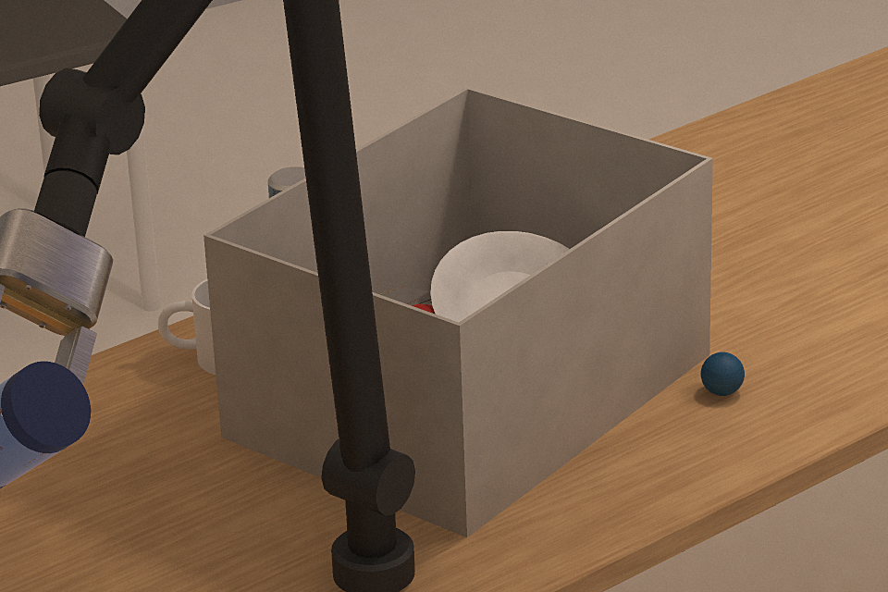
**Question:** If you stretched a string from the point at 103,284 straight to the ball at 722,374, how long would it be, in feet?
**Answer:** 2.6 feet

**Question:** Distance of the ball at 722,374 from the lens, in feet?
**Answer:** 8.4 feet

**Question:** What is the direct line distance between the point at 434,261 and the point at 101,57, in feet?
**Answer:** 2.6 feet

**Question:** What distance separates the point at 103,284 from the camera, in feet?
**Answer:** 6.5 feet

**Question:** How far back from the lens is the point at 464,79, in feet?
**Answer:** 15.8 feet

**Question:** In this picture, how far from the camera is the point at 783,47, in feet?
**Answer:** 16.1 feet

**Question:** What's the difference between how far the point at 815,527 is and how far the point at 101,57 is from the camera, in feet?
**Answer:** 4.9 feet

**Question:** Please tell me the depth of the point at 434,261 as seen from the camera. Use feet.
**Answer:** 9.1 feet

